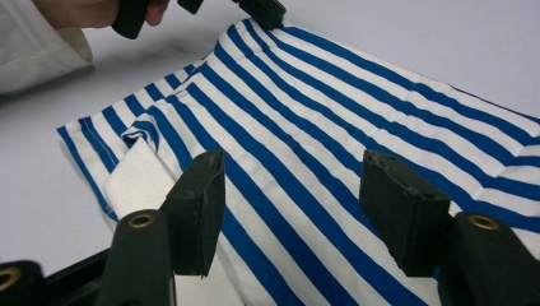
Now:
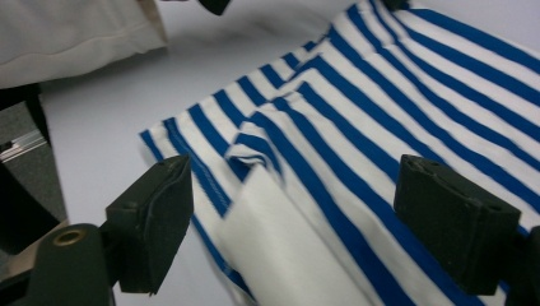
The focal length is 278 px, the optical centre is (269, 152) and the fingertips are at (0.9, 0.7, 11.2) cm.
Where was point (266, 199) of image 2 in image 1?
[141, 158]
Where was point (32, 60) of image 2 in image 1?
out of view
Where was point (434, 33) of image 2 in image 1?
[296, 43]
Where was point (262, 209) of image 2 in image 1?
[136, 164]
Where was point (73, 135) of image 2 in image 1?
[3, 139]
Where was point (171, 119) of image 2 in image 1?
[87, 118]
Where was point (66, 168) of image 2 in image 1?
out of view
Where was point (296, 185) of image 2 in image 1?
[165, 148]
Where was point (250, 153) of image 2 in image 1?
[135, 131]
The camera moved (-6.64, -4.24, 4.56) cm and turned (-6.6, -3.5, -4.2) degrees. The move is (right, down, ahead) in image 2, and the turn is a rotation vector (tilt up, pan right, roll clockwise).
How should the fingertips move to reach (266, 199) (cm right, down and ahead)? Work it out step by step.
Match in image 1: (141, 158)
Lens distortion: small
With the camera's turn undone = (141, 158) rotated by (6.6, 3.5, 4.2) degrees = (161, 118)
Shift in x = 161 - 266 = -105 px
Pixels from centre = 161 - 269 = -108 px
Depth = (focal length * move right - pixels from centre * move ahead) / shift = (278 * (-6.64) - (-108) * 4.56) / (-105) = (-1845.92 - (-492.48)) / (-105) = -1353.44 / (-105) = 12.9 cm
Right of the camera = (x - centre x) * depth / focal length = (266 - 269) * 12.9 / 278 = -0.1 cm
Down from the camera = (y - centre y) * depth / focal length = (199 - 152) * 12.9 / 278 = 2.2 cm
From the fingertips = (right, down, depth) - fingertips = (-0.1, 2.2, 12.9) - (0.9, 0.7, 11.2) = (-1.0, 1.5, 1.7) cm
Between the fingers? no
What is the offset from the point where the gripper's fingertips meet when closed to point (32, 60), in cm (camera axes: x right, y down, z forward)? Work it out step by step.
Match in image 1: out of view, so can't triangulate
Depth by eye ≈ 16.5 cm
Right of the camera = (x - centre x) * depth / focal length = (32 - 269) * 16.5 / 278 = -14.1 cm
Down from the camera = (y - centre y) * depth / focal length = (60 - 152) * 16.5 / 278 = -5.5 cm
From the fingertips = (right, down, depth) - fingertips = (-14.1, -5.5, 16.5) - (0.9, 0.7, 11.2) = (-15.0, -6.2, 5.3) cm
Between the fingers? no
